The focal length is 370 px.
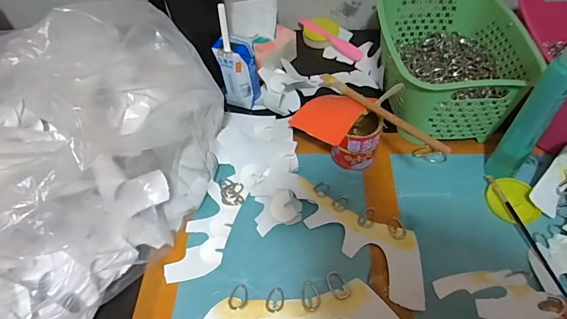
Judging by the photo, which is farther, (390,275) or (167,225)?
(167,225)

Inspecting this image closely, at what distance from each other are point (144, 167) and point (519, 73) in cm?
51.2

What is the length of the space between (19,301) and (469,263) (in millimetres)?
476

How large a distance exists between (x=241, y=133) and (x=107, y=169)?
191 mm

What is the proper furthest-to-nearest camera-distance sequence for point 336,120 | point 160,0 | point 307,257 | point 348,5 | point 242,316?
point 348,5 → point 160,0 → point 336,120 → point 307,257 → point 242,316

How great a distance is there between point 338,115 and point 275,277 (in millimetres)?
218

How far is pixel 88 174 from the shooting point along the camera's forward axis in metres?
0.432

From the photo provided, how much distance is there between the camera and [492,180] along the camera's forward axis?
46.8 centimetres

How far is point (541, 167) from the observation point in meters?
0.492

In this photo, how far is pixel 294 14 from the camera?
71.4cm

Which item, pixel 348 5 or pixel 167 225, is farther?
pixel 348 5

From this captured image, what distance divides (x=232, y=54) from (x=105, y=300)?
0.343 metres

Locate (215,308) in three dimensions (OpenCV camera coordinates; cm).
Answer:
(-7.2, 16.0, 39.7)

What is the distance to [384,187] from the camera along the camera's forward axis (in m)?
0.485

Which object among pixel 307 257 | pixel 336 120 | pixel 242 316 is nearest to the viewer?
pixel 242 316

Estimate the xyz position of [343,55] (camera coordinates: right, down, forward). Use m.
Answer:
(0.111, -0.186, 0.668)

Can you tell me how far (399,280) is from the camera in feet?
1.316

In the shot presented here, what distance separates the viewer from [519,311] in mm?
267

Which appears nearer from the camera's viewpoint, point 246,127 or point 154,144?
point 154,144

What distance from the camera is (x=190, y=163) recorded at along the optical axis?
17.93 inches

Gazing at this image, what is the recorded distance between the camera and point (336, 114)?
0.481 meters

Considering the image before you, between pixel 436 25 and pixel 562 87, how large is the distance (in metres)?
0.322

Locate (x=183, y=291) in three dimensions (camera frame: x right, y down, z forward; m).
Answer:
(-0.111, 0.149, 0.419)
